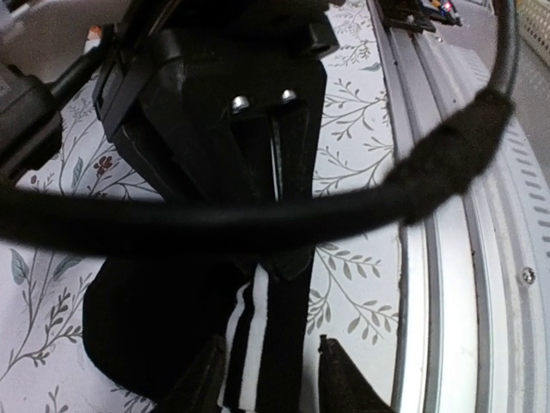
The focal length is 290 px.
### If the image is given a quarter turn counterclockwise, would the silver rail @ <481, 258> end up above or below the socks @ <147, 336>?
A) below
B) above
B)

### Does nudging the silver rail @ <481, 258> toward the right edge of the picture mean closing in on the socks @ <147, 336> sideways?
A) yes
B) no
B)

### If a banner gradually covered the image from the bottom up, which of the socks @ <147, 336> or the silver rail @ <481, 258> would be hidden first?
A) the socks
B) the silver rail
A)

### If the photo were read like a map with north at the top, which of the silver rail @ <481, 258> or the socks @ <147, 336> would be further south?
A) the socks
B) the silver rail
A)

